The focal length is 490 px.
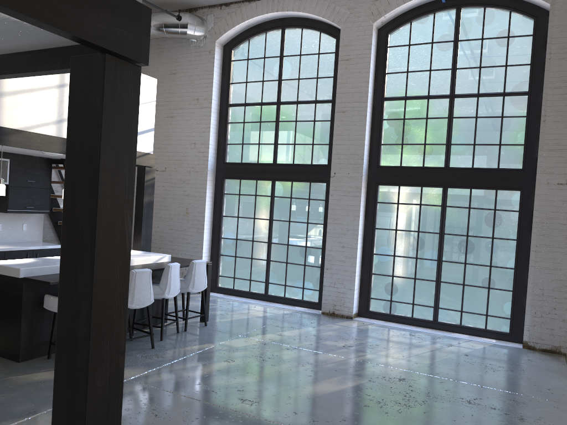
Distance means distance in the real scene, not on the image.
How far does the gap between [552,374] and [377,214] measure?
11.2ft

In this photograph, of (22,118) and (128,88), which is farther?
(22,118)

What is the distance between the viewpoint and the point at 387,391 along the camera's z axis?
4.82 m

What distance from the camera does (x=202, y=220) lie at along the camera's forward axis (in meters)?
9.28

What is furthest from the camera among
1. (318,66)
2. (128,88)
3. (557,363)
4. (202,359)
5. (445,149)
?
(318,66)

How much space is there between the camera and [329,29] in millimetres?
8413

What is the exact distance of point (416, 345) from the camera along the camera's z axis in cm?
658

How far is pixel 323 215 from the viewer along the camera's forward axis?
27.9ft

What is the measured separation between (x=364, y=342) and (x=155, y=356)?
274cm

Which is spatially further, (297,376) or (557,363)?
(557,363)

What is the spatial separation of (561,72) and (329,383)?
204 inches

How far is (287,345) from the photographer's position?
6.21 meters

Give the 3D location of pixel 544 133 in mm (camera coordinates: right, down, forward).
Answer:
(3560, -1190, 6709)

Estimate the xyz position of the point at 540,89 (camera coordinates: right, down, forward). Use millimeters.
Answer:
(3645, -1846, 6959)

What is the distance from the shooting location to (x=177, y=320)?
6391 mm

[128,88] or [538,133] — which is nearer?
[128,88]

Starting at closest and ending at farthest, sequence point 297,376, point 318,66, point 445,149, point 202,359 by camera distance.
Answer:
point 297,376 → point 202,359 → point 445,149 → point 318,66

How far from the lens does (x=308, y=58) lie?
28.4 feet

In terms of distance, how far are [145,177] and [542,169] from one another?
18.3 feet

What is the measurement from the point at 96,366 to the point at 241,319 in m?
5.94

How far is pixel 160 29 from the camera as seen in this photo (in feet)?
29.6

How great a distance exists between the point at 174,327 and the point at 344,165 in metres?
3.67

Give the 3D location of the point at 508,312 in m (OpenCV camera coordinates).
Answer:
(3.30, 1.35, 7.19)
